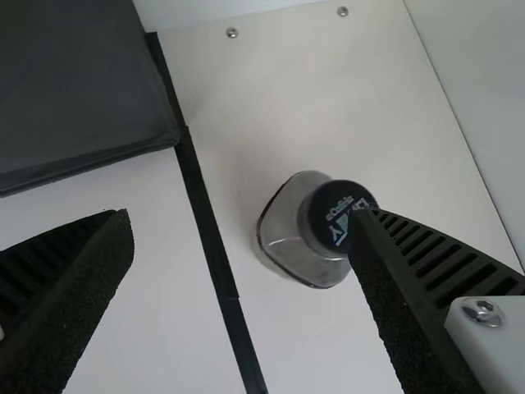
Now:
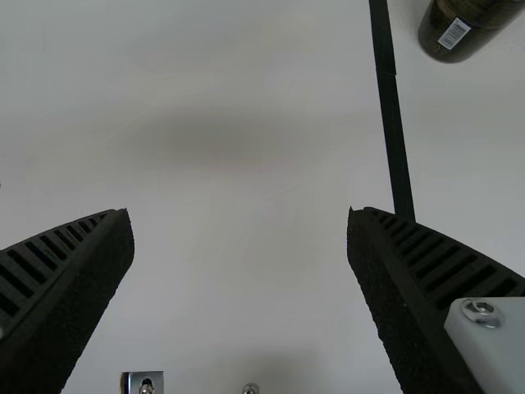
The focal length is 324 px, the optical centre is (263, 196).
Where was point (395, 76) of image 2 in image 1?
[238, 299]
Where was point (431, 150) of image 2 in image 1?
[289, 374]
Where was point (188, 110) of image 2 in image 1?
out of view
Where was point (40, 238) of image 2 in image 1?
on the gripper
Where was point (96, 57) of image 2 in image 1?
out of view
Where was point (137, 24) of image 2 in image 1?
out of view
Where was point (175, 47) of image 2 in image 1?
out of view
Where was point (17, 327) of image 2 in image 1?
on the gripper
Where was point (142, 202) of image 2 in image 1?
out of view
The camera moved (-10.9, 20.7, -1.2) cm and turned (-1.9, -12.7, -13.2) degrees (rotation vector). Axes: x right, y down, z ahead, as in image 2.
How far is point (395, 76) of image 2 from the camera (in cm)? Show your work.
Match in image 1: (238, 299)
Lens distortion: small
Without the rotation = (238, 299) rotated by (1.9, 12.7, 13.2) degrees = (288, 287)
Disparity in y = 287 - 76 = 211 px
Pixels from centre = 287 - 196 = 91 px
Depth = (focal length · move down - pixels from centre · move ahead) / disparity = (324 · 20.7 - 91 · (-1.2)) / 211 = (6706.8 - (-109.2)) / 211 = 6816 / 211 = 32.3 cm
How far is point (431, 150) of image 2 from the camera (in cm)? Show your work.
Match in image 1: (289, 374)
Lens distortion: small
Without the rotation = (289, 374) rotated by (1.9, 12.7, 13.2) degrees = (320, 375)
Disparity in y = 375 - 150 = 225 px
Pixels from centre = 375 - 196 = 179 px
Depth = (focal length · move down - pixels from centre · move ahead) / disparity = (324 · 20.7 - 179 · (-1.2)) / 225 = (6706.8 - (-214.8)) / 225 = 6921.6 / 225 = 30.8 cm
